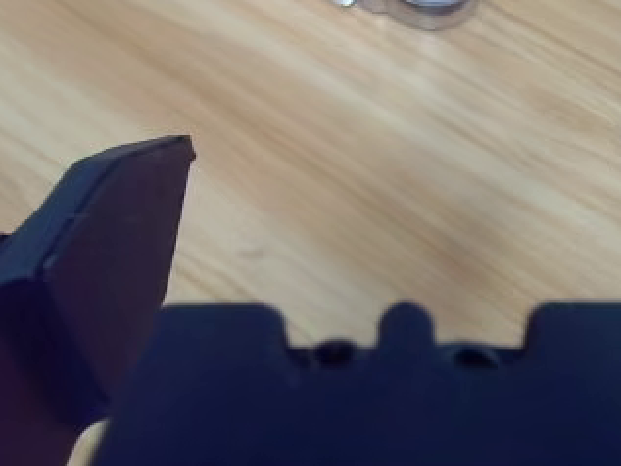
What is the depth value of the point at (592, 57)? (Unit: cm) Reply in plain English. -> Along the camera's viewing axis, the point at (592, 57) is 32 centimetres out.
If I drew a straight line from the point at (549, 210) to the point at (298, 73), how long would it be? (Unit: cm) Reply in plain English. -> The straight-line distance between the point at (549, 210) and the point at (298, 73) is 16 centimetres.
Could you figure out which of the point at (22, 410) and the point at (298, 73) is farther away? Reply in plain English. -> When the point at (22, 410) and the point at (298, 73) are compared by camera distance, the farther is the point at (298, 73).
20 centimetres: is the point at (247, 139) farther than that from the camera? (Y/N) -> Y
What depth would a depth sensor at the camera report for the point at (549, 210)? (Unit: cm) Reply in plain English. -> The estimated depth of the point at (549, 210) from the camera is 30 centimetres.
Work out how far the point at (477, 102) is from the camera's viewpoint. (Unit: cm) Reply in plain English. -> The camera is separated from the point at (477, 102) by 32 centimetres.
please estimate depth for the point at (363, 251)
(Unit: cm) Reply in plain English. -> The estimated depth of the point at (363, 251) from the camera is 31 centimetres.
